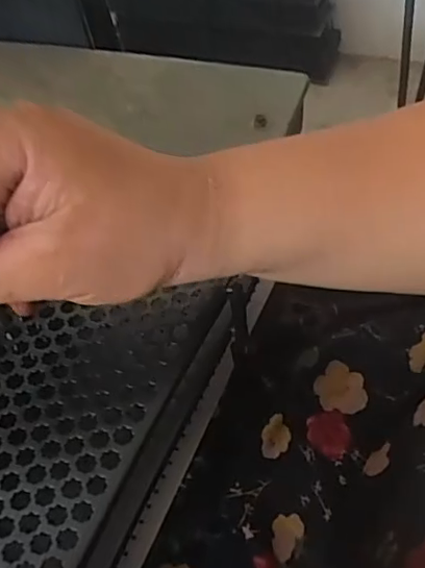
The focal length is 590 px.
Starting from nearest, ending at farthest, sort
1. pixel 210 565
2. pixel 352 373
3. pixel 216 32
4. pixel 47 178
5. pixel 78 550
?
pixel 47 178
pixel 78 550
pixel 210 565
pixel 352 373
pixel 216 32

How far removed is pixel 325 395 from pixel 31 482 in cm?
19.6

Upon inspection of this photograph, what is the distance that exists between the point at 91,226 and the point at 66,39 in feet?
1.595

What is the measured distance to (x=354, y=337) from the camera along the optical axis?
398mm

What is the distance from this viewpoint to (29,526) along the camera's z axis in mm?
236

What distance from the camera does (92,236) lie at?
0.215 m

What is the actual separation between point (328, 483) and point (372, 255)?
0.157m

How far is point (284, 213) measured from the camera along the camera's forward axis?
0.248 metres

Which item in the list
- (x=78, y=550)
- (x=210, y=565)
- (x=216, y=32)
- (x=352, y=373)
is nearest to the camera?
(x=78, y=550)

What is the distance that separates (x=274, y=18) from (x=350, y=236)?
1258 mm

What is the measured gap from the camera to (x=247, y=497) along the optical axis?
0.344 meters

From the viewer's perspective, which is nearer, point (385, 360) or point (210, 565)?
point (210, 565)

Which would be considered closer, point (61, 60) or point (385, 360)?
point (385, 360)

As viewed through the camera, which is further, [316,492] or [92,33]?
[92,33]

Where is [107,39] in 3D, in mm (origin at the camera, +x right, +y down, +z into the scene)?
(-105, -246, 620)

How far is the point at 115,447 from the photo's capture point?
255 millimetres

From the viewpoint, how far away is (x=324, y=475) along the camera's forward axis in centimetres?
35.1

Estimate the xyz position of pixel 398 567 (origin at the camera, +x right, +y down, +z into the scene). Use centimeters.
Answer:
(8.4, 12.7, 25.2)

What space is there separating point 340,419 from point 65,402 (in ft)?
0.580

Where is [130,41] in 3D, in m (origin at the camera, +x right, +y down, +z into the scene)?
(-0.196, -0.585, 1.486)

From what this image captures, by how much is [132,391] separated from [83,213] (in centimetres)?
9.6

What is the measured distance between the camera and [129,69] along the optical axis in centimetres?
58.9

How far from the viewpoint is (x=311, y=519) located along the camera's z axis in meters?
0.342
